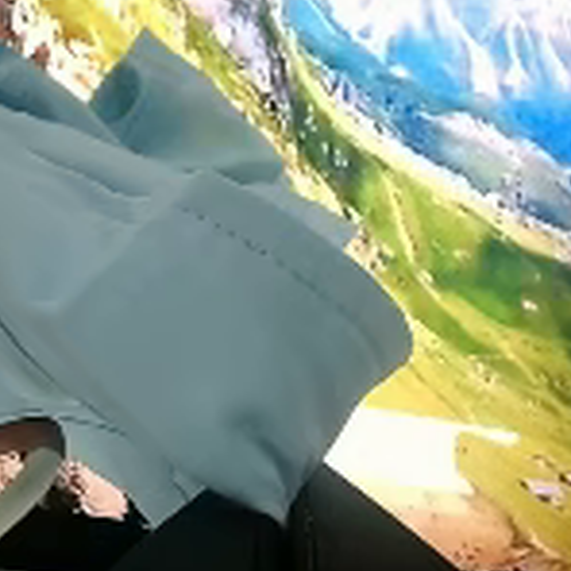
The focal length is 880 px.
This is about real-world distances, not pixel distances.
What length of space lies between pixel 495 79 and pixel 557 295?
0.123 m

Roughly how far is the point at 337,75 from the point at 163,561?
371 millimetres

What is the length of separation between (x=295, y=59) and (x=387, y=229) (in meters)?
0.100

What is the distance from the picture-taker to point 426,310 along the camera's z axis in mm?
491

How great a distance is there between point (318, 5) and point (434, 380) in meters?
0.208

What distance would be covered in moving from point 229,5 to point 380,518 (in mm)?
352

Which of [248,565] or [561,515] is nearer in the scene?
[248,565]

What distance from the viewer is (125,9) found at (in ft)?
1.409

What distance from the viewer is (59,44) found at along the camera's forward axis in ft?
1.392

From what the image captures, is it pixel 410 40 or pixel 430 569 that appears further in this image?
pixel 410 40

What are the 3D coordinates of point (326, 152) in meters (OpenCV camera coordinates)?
(0.020, -0.068, 0.464)

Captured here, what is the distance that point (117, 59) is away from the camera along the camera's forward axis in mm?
430

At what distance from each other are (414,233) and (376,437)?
11.7 cm

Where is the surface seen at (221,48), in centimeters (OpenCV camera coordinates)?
(-3.2, -11.6, 44.4)

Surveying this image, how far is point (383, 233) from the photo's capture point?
1.568ft

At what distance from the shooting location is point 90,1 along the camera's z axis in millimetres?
425

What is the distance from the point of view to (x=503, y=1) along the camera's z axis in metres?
0.466

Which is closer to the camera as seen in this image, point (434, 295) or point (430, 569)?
point (430, 569)

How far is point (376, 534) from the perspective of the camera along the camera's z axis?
0.427 feet

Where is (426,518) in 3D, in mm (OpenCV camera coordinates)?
(82, 137, 517)

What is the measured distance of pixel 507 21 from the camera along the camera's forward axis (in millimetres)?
469
